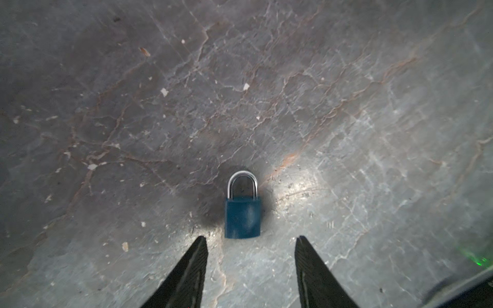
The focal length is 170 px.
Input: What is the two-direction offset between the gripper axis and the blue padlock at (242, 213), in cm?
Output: Left: 0.4 cm and up: 0.2 cm.
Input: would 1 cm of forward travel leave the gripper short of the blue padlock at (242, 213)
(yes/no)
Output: Yes.
